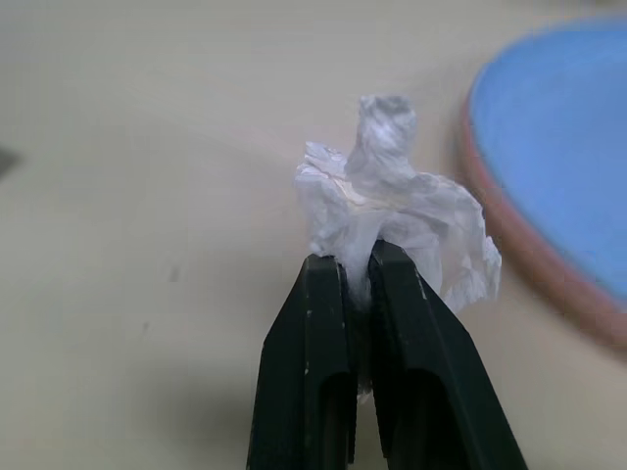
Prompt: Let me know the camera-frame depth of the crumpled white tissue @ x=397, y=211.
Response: 94 millimetres

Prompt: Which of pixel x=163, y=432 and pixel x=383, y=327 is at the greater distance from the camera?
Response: pixel x=163, y=432

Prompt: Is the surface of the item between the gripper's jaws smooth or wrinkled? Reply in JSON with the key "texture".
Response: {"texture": "wrinkled"}

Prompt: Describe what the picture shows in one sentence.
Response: A dark gripper holds a crumpled white tissue above a pale surface, with part of a round blue object with a reddish-brown rim at the right.

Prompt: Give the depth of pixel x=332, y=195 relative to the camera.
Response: 92 millimetres

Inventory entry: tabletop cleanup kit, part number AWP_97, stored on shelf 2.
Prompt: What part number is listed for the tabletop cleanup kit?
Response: AWP_97

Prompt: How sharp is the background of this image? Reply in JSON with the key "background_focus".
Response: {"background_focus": "blurry"}

